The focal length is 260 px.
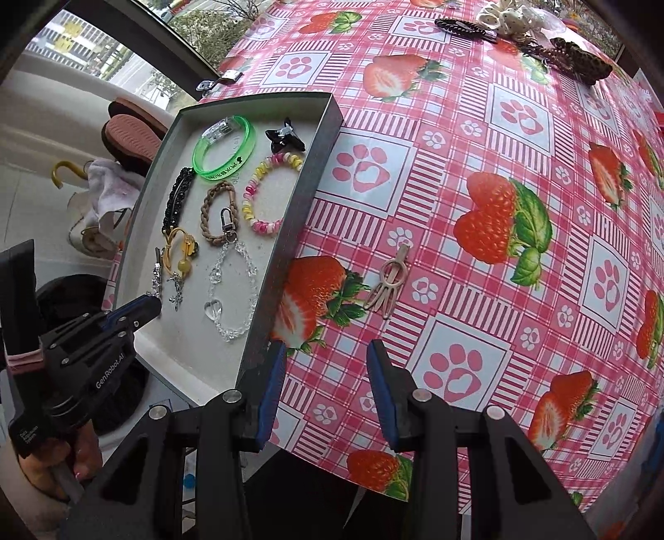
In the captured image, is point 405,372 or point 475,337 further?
point 475,337

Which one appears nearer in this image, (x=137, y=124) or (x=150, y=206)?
(x=150, y=206)

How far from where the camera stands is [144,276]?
26.5 cm

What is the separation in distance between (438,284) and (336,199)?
0.104 m

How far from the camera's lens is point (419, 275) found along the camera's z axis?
7.02 inches

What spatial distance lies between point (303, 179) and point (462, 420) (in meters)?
0.176

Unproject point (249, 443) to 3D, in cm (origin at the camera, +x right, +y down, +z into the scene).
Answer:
(-2.4, 5.0, 6.6)

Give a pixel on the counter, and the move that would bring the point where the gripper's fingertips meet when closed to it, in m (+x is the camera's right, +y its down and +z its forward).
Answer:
(477, 137), offset (0.132, -0.164, 0.037)

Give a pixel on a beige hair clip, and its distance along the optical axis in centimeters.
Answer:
(388, 283), 18.0 centimeters

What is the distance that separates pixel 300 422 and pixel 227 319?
11.3 cm

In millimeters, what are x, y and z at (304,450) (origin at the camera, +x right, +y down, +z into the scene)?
(-19, 150, 194)

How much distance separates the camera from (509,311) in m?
0.156

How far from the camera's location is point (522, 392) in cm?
14.6

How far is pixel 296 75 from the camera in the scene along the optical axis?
223 mm

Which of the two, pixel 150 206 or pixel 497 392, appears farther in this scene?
pixel 150 206

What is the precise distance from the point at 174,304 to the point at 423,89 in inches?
13.31

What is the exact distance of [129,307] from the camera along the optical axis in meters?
0.169

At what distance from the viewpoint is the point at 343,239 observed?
19.6cm

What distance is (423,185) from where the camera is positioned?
18.0 cm
